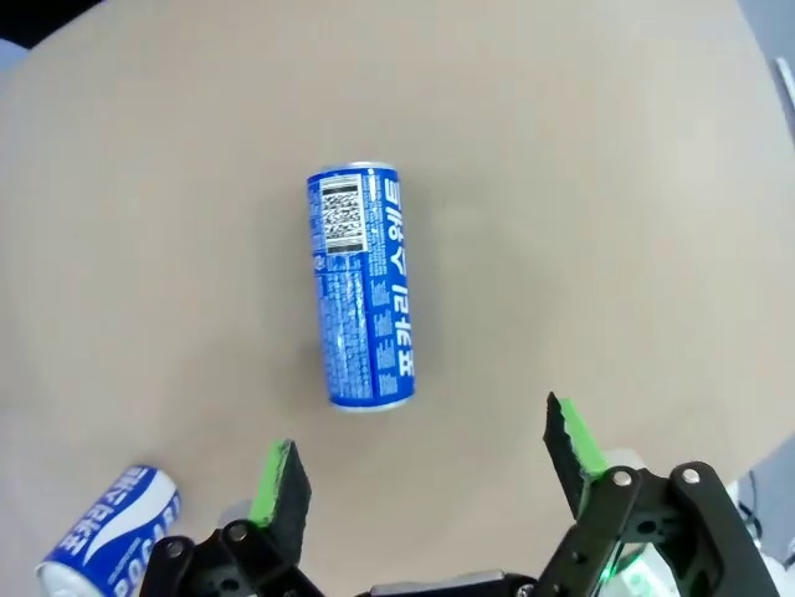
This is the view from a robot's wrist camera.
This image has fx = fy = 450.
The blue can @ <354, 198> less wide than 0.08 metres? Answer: yes
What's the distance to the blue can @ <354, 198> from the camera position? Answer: 23.3 centimetres
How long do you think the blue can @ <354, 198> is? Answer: 13.5 centimetres
